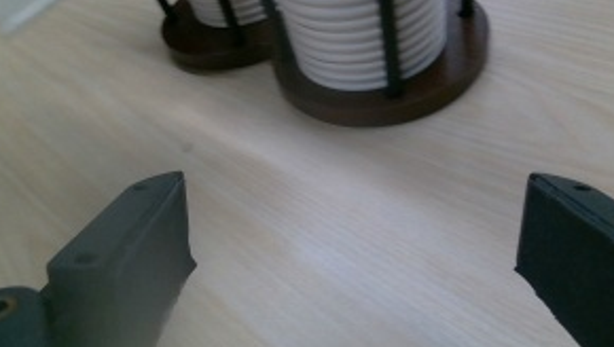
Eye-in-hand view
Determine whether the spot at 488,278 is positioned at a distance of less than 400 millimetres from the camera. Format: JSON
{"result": true}
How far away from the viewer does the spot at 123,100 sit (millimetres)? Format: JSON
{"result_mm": 266}
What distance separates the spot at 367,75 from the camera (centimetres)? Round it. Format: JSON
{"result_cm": 20}
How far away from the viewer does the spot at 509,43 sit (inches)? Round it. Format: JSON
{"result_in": 9}
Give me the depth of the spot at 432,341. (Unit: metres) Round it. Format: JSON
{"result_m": 0.14}
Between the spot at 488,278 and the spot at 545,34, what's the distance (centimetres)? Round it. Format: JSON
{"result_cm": 13}
